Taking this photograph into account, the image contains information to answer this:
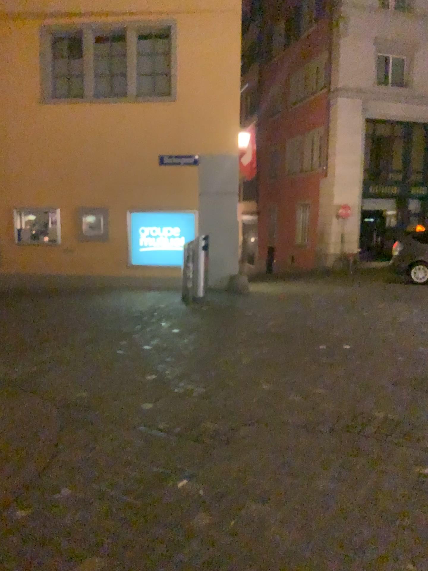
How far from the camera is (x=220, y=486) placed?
8.80 feet

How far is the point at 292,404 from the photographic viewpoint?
12.8 feet

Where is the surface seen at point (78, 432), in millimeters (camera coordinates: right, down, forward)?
(-953, 1082, 3381)

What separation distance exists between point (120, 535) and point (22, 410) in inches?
73.0

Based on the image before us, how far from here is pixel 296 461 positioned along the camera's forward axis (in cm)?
295

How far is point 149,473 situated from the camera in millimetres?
2832

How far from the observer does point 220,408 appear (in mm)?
3812

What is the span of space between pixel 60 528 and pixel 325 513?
4.32ft

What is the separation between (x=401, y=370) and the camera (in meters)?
4.65

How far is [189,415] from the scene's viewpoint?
368 centimetres

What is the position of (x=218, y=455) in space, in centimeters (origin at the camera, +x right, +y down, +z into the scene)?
(3, 112, 305)

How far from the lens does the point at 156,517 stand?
240cm

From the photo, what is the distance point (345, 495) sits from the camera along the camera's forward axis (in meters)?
2.57

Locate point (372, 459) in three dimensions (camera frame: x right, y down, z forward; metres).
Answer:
(0.98, 1.11, 2.95)

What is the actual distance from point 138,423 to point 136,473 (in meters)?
0.69
